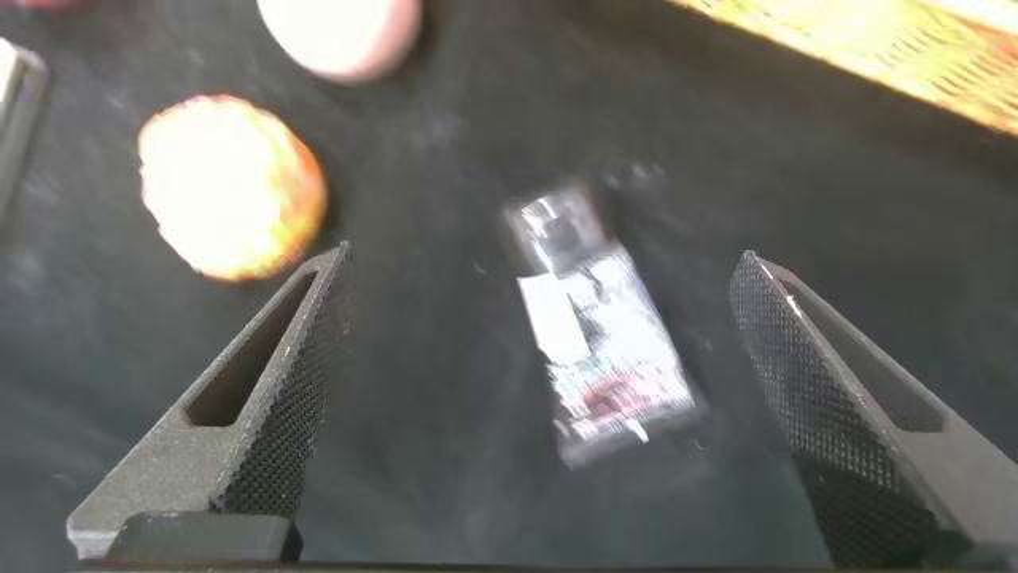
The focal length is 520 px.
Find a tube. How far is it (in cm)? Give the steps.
Position in the image: (605, 344)
Edges: (535, 340), (650, 297)
Apparent size = sqrt((650 - 535)^2 + (340 - 297)^2) = 123 px
Physical size: about 5.4 cm
Depth = focal length * physical size / apparent size = 520 * 5.4 / 123 = 22.8 cm
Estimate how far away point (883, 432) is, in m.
0.076
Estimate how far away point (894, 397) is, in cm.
8.5
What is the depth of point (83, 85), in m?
0.265
